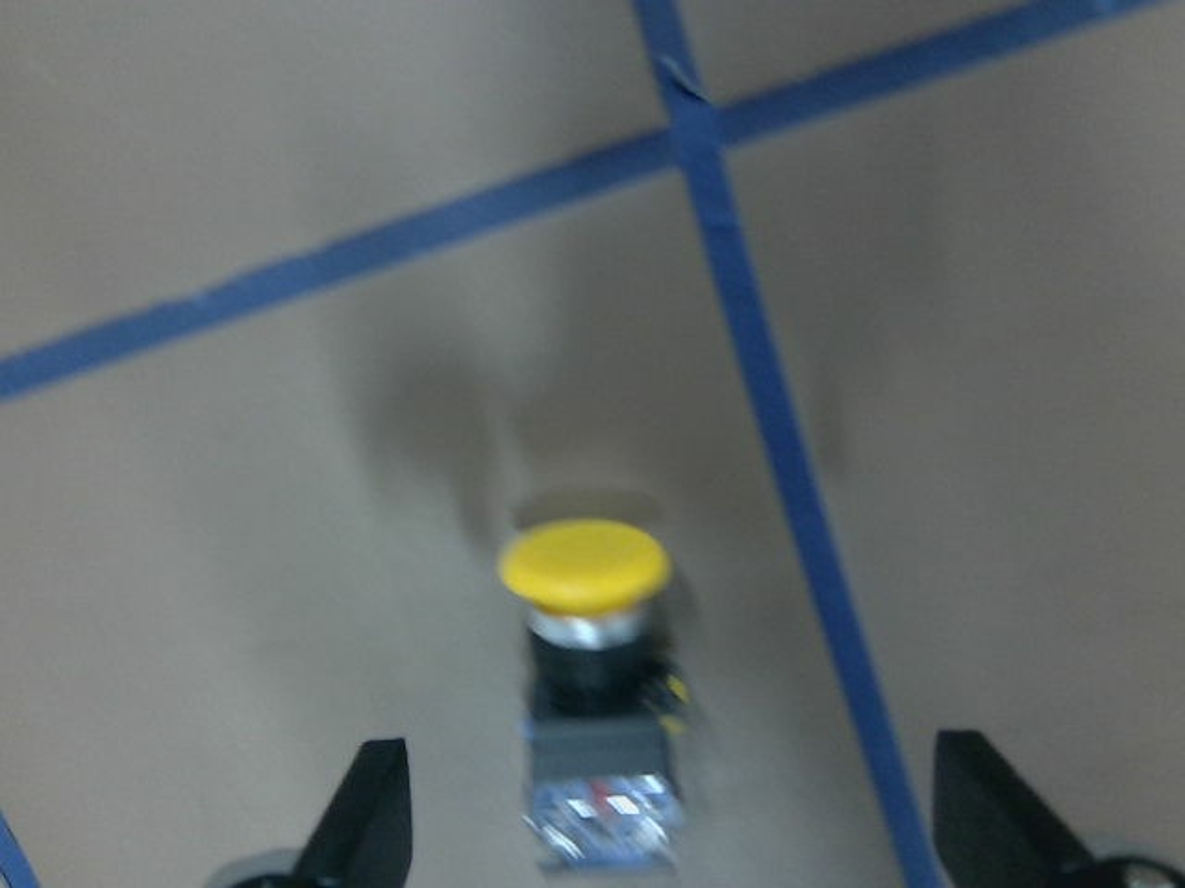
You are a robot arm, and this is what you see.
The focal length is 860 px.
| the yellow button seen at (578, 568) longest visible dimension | 0.040 m |
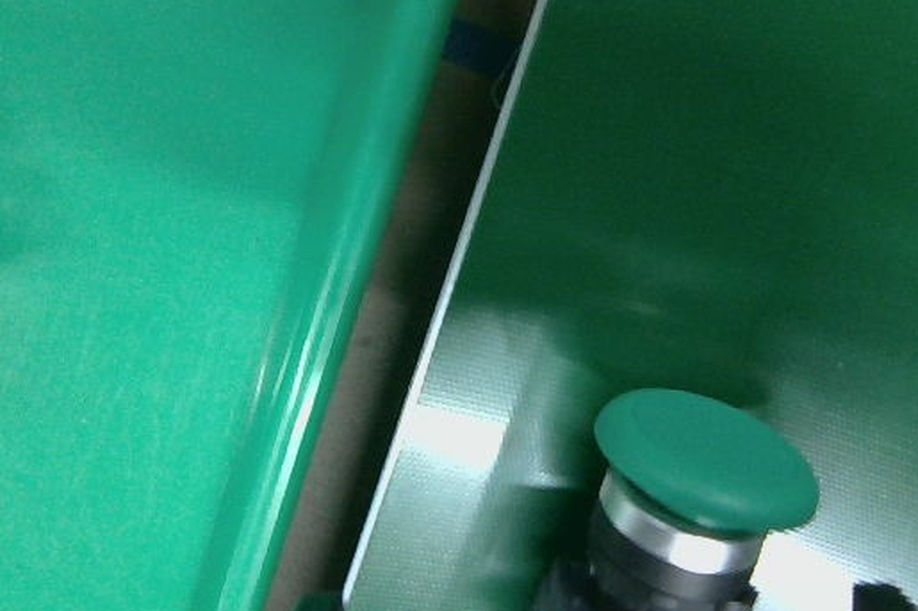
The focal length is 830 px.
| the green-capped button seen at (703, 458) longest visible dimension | 0.040 m |
